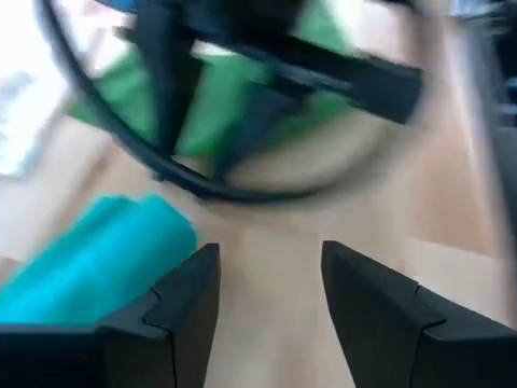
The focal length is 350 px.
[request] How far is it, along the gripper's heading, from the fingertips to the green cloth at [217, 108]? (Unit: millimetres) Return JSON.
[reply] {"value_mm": 133}
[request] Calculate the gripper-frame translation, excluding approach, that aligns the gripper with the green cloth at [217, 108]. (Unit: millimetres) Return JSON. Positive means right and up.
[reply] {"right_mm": -22, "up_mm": 32}
